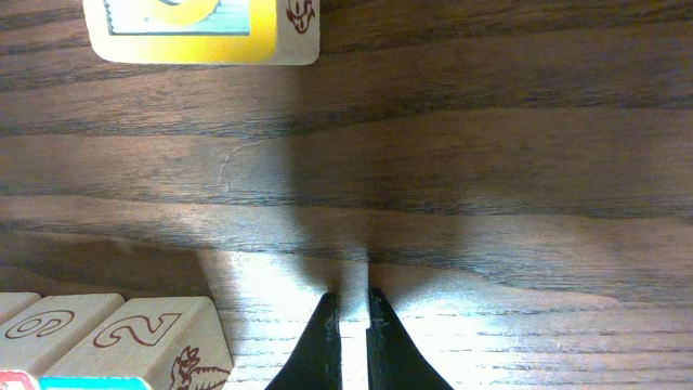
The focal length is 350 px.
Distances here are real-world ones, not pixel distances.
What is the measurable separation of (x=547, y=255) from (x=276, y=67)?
79 millimetres

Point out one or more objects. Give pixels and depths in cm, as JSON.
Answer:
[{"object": "yellow-faced cube", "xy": [196, 27], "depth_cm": 5.0}]

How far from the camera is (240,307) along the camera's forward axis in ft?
0.34

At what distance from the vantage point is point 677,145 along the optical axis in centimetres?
7.4

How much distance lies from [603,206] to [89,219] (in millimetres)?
135

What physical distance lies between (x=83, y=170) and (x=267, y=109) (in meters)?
0.06

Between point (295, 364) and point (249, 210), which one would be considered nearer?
point (295, 364)

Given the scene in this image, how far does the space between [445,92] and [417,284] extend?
49 millimetres

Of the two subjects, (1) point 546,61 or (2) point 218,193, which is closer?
(1) point 546,61

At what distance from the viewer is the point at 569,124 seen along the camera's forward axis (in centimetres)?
7.5

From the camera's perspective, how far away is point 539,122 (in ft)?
0.25

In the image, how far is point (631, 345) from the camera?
9.0 centimetres

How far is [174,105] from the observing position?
0.09m

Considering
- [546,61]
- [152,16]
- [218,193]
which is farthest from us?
[218,193]

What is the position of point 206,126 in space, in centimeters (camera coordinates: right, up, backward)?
(-3.4, 1.7, -8.7)

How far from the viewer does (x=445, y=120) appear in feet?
0.26

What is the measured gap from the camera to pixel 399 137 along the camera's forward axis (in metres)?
0.08

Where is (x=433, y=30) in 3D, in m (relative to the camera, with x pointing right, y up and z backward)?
(0.019, 0.034, -0.073)
